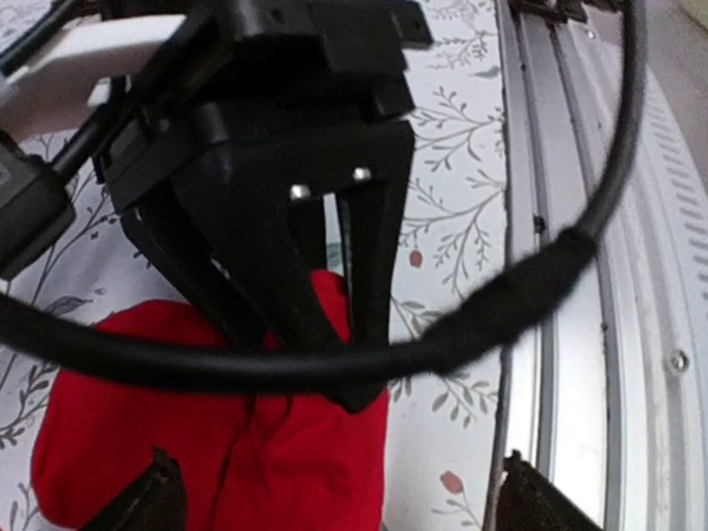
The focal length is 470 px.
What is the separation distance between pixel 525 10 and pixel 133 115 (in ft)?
1.14

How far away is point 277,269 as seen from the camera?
0.328 feet

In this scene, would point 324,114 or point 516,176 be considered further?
point 516,176

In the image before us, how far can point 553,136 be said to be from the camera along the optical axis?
239mm

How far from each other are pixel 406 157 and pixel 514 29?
263mm

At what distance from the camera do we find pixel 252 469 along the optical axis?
115 mm

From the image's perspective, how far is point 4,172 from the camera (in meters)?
0.07

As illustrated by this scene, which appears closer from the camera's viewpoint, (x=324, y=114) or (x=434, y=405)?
(x=324, y=114)

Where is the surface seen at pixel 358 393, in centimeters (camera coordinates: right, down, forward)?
(0.1, 3.4, 12.2)

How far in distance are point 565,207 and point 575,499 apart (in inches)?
5.21

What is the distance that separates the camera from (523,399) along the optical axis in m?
0.15

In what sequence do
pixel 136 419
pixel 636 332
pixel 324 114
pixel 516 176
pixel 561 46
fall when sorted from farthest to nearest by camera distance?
pixel 561 46 > pixel 516 176 > pixel 636 332 > pixel 136 419 > pixel 324 114

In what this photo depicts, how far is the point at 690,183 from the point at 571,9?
0.680 ft

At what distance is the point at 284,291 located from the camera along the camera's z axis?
0.10 metres

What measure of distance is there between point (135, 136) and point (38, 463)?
102 millimetres

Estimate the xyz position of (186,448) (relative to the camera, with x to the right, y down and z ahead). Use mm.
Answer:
(-51, 57, 132)

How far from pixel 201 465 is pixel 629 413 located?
15.1 centimetres

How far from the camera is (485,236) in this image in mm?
196

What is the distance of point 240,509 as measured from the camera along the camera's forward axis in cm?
10.9

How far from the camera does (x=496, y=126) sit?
0.24 meters

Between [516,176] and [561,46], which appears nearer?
[516,176]

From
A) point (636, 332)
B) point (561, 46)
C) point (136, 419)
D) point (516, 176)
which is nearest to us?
point (136, 419)

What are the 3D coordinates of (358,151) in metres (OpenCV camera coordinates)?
(0.001, -0.028, 0.112)
